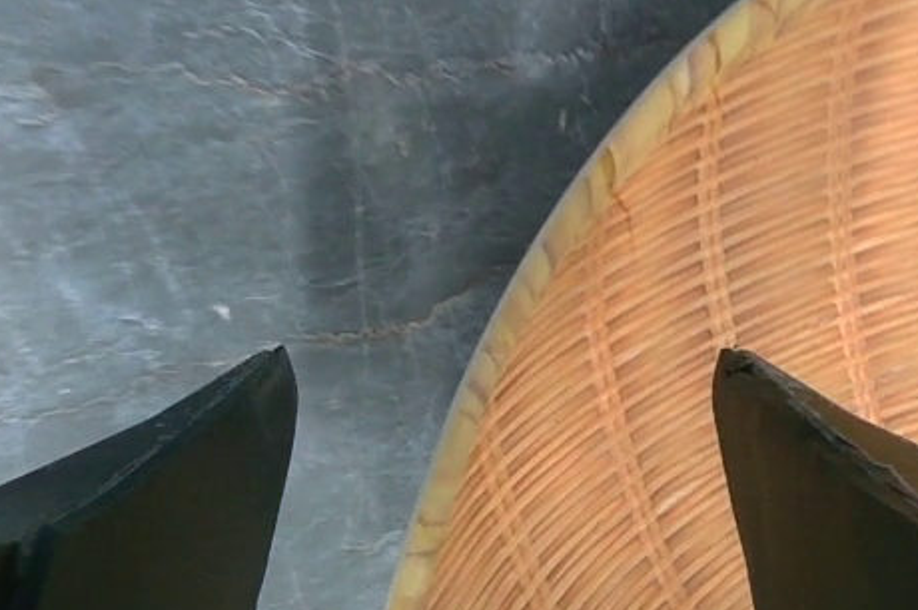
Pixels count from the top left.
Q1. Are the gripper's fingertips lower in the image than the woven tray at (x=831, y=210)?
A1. yes

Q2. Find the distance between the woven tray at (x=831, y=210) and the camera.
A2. 22 cm

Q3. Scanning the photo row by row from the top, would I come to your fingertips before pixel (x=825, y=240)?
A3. no

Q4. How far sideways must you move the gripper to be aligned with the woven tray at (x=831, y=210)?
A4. 8 cm right

